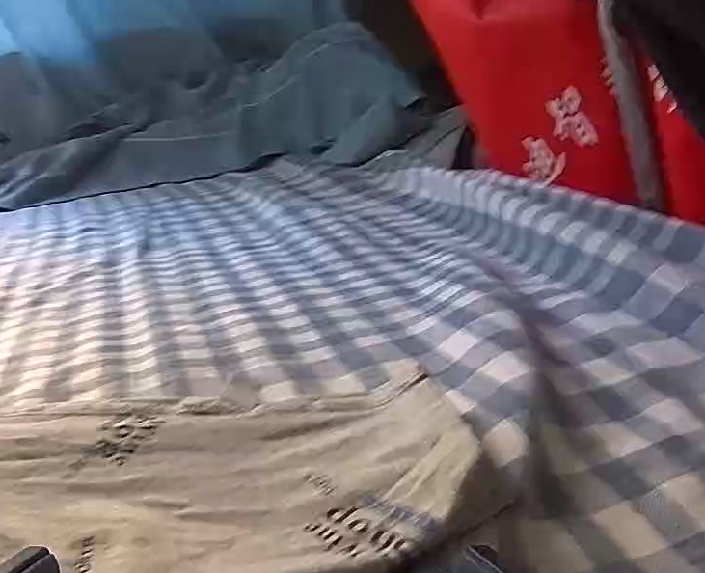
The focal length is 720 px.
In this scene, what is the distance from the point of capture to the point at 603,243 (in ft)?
1.46

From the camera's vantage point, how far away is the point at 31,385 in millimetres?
348

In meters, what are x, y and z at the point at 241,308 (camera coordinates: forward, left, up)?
(0.446, 0.069, -0.013)

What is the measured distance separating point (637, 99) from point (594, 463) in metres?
0.30

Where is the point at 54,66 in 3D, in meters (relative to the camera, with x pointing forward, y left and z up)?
(1.356, 0.596, 0.472)

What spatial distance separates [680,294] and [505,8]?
0.28 m

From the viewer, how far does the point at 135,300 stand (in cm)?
49.0

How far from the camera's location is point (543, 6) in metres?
0.49

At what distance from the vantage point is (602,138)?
0.50m

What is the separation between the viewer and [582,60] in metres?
0.48

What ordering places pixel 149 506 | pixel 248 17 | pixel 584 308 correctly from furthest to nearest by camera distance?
pixel 248 17 → pixel 584 308 → pixel 149 506

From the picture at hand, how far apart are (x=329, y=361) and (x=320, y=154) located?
780 millimetres

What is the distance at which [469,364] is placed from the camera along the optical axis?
320mm

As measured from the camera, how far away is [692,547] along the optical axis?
0.638ft

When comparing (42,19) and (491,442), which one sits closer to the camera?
(491,442)

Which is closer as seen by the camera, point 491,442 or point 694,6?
point 491,442

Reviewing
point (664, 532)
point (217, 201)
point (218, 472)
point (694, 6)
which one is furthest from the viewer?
point (217, 201)

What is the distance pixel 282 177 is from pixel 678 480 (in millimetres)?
770

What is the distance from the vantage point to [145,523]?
218mm

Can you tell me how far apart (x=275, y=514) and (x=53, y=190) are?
3.239ft

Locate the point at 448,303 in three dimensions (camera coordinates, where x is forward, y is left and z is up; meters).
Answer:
(0.405, -0.054, -0.009)

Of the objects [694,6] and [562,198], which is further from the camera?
[562,198]

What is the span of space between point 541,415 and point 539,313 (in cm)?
13.8
